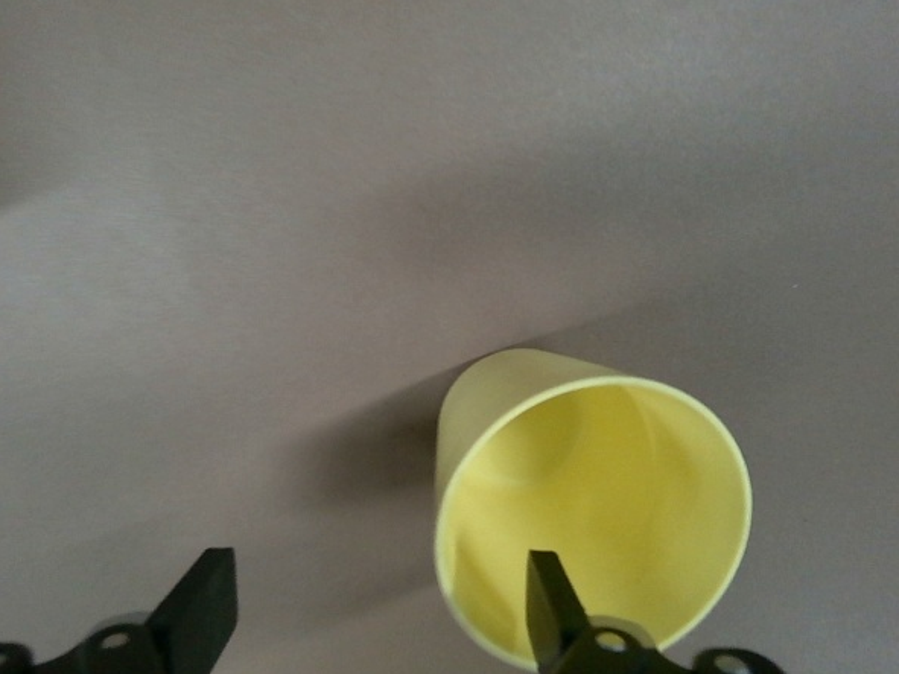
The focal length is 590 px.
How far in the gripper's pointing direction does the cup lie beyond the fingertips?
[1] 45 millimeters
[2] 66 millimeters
[1]
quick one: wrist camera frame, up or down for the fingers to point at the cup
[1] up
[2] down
[1]
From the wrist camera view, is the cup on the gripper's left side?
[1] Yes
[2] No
[2]
